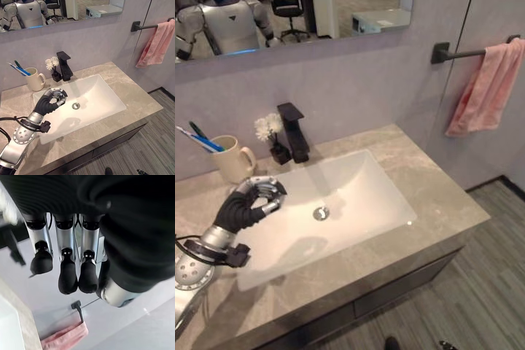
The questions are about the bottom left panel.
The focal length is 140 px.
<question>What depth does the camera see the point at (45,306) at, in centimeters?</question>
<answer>74.2</answer>
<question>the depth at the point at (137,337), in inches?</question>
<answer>51.6</answer>
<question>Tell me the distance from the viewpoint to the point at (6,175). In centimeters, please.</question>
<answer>7.0</answer>
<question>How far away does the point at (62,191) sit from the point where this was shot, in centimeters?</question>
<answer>7.4</answer>
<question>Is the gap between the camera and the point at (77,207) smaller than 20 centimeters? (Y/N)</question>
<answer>Y</answer>
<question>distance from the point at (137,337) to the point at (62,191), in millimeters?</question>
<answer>1534</answer>
